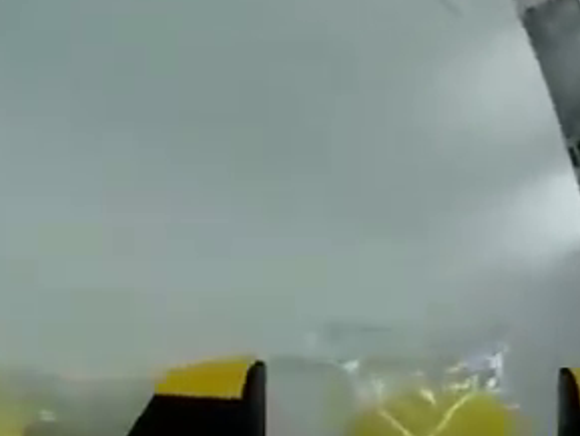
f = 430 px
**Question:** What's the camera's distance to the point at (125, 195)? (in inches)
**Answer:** 5.1 inches

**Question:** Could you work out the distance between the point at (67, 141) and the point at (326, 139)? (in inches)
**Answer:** 4.8 inches

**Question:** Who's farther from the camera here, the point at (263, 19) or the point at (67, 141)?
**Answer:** The point at (263, 19)

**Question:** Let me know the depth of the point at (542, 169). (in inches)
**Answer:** 18.9 inches

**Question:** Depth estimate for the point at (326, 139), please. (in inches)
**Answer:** 7.9 inches

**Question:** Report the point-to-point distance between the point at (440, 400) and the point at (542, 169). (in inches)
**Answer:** 17.5 inches

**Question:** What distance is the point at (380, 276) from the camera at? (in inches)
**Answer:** 7.9 inches

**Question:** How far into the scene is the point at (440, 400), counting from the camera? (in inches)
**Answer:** 6.0 inches

